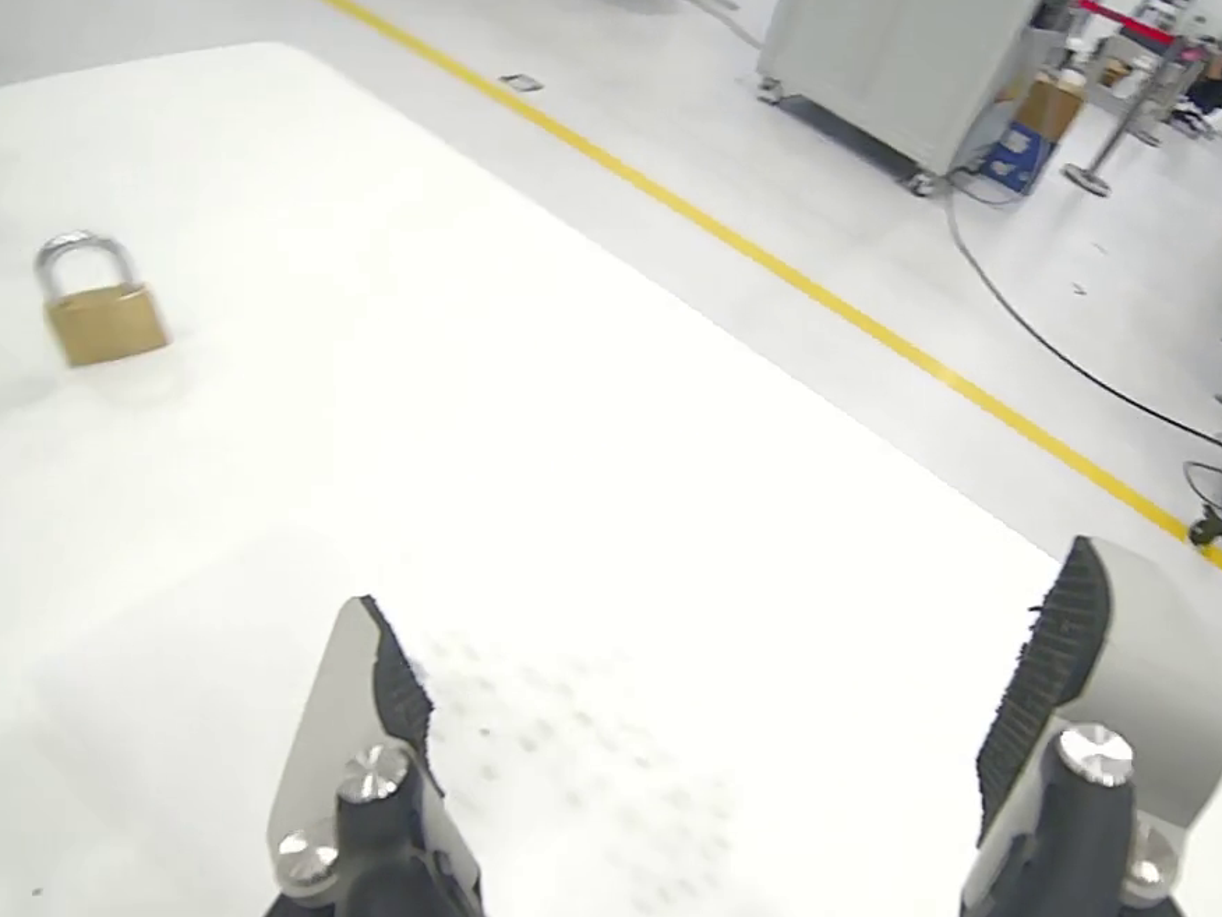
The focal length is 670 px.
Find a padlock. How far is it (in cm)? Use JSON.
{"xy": [110, 323], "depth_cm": 30.1}
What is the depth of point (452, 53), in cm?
226.8
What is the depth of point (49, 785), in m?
0.20
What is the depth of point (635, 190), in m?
2.03
